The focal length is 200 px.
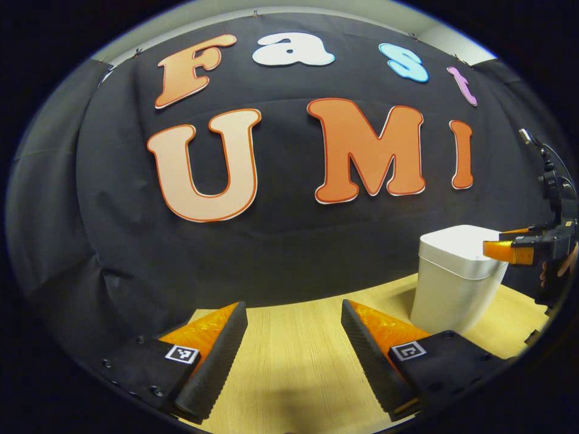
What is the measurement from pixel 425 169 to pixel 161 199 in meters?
0.802

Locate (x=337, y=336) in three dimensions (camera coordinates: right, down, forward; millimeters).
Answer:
(133, 373, 428)

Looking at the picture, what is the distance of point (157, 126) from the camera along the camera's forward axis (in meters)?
0.396

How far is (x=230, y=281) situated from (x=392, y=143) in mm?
663

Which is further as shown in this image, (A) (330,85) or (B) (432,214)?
(B) (432,214)

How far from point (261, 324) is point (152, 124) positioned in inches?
30.22

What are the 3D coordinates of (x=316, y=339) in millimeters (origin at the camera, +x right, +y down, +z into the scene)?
(75, 380, 428)

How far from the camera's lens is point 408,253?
57.1 cm

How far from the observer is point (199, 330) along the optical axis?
0.289 feet

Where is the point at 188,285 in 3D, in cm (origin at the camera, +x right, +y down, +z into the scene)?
(-32.6, 24.7, 52.4)

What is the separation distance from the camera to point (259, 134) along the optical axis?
1.422 ft

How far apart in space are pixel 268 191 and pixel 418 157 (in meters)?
0.472

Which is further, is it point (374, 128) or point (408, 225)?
point (408, 225)

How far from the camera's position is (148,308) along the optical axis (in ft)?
1.410

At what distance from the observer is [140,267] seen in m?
0.432

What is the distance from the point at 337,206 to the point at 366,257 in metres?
0.216

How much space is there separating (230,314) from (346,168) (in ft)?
1.508

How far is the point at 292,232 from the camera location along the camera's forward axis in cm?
51.3

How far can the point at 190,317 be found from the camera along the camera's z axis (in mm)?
551

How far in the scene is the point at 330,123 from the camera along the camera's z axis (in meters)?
0.436

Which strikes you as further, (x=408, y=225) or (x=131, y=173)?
(x=408, y=225)
